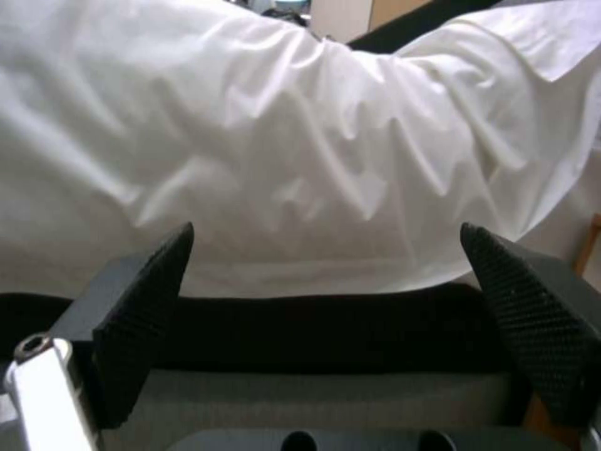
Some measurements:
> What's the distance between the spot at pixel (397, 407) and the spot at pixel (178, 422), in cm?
approximately 27.5 centimetres
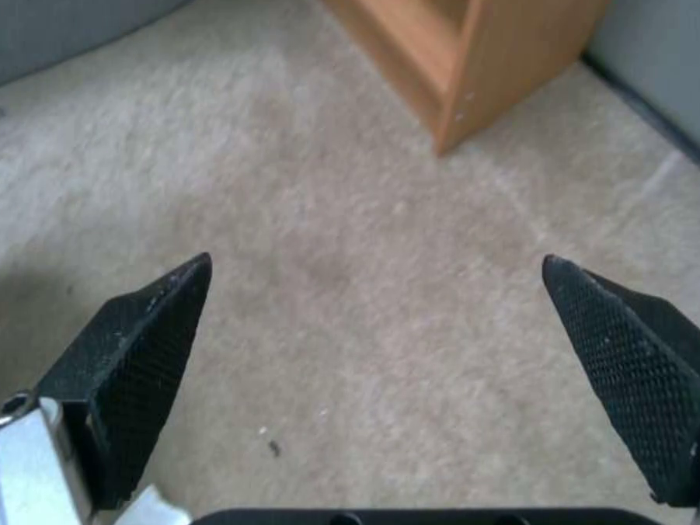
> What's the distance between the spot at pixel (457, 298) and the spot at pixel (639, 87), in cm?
approximately 39.2 centimetres
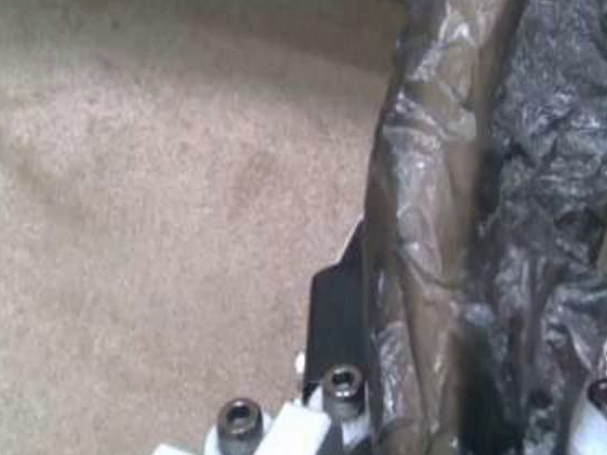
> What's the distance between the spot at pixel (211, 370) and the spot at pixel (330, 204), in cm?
approximately 16.6 centimetres
